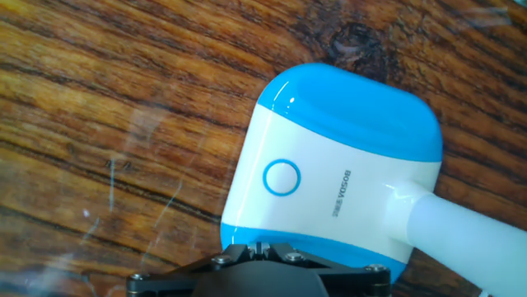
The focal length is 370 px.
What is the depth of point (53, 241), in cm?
26.4
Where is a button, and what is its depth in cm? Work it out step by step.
Position in the image: (281, 172)
Edges: (263, 177), (300, 177)
Size in pixels = 300 − 263 = 37 px
True size ≈ 2.6 cm
Distance from the camera = focal length × true size ÷ size in pixels = 370 × 2.6 ÷ 37 = 26.0 cm
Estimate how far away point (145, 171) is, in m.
0.27
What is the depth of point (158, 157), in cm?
27.1
